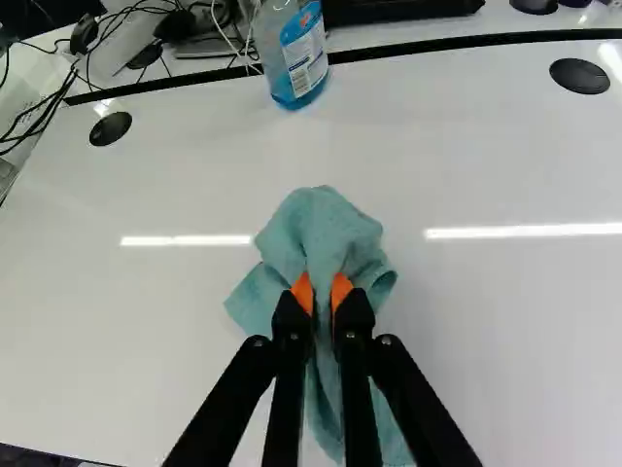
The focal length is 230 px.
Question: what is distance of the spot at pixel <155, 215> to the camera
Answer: Around 34.0 cm

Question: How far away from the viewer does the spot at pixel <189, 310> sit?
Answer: Around 27.9 cm

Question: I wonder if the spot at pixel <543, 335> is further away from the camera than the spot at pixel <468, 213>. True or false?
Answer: False

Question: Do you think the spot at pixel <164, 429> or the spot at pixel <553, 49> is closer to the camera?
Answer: The spot at pixel <164, 429>

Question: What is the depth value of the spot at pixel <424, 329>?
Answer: Around 24.0 cm

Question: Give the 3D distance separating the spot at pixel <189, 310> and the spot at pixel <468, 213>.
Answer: Around 36.3 cm

